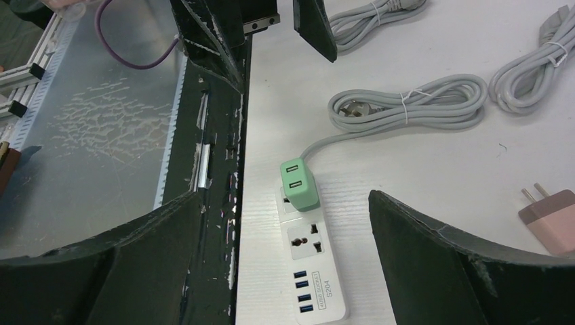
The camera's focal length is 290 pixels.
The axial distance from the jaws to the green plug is 7.4 cm.
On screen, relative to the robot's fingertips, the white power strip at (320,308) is lower.
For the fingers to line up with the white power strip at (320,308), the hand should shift 3.3 cm to the right.
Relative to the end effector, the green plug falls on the right.
